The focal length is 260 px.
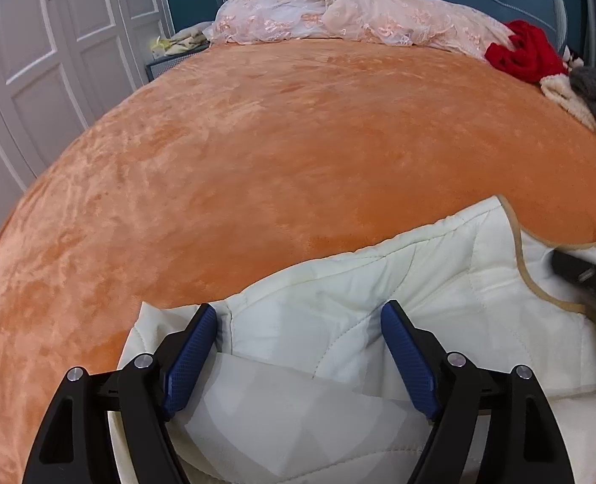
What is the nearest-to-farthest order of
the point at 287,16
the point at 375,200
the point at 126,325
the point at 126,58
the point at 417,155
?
the point at 126,325, the point at 375,200, the point at 417,155, the point at 287,16, the point at 126,58

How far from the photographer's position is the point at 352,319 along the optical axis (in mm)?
113

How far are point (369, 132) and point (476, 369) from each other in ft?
0.700

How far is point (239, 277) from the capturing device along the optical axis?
0.136m

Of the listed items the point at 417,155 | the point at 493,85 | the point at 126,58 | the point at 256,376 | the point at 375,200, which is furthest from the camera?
the point at 126,58

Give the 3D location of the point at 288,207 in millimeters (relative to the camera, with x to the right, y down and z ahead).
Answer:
(-6, -22, 166)

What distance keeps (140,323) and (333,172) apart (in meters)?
0.158

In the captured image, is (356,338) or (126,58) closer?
(356,338)

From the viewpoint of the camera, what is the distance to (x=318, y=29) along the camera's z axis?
2.078 ft

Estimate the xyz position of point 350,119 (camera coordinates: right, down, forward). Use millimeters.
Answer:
(52, -122, 240)

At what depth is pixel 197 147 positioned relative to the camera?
9.04 inches

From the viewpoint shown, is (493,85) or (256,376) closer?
(256,376)

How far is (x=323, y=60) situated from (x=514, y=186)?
42.2 cm

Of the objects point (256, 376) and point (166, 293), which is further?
point (166, 293)

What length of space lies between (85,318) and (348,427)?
6.30 inches

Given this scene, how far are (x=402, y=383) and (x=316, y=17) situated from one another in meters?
0.944

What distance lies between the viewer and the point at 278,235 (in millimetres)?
152

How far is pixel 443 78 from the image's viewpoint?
0.352 m

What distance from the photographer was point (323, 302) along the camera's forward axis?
11.6 centimetres

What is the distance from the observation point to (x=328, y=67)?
0.380m

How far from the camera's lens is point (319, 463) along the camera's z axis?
0.223 feet

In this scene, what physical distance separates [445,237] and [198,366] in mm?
128

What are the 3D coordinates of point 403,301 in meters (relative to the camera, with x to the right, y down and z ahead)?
(0.050, 0.028, 0.116)
